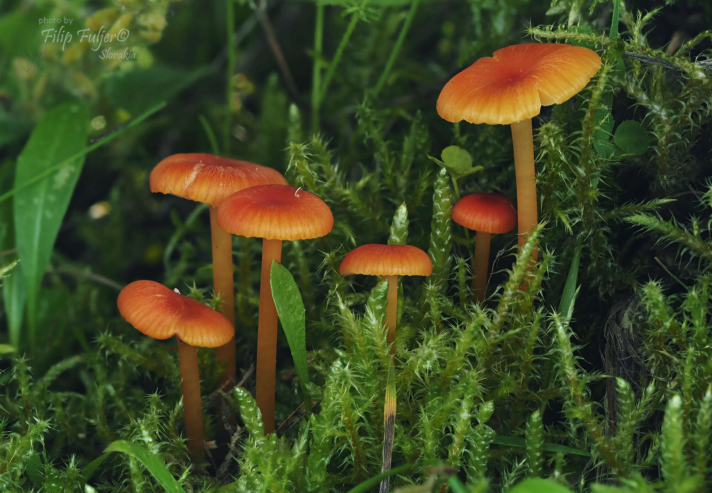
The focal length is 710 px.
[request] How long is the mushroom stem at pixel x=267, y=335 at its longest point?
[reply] About 4.2cm.
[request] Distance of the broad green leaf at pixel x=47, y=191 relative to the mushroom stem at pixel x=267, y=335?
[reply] About 7.6cm.
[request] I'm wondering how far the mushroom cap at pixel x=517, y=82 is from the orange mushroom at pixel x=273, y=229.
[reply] About 5.5cm.
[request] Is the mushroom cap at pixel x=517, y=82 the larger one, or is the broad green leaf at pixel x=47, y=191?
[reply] The broad green leaf.
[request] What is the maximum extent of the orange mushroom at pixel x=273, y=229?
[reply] About 4.9cm.
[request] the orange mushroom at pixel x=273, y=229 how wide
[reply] About 2.1cm.
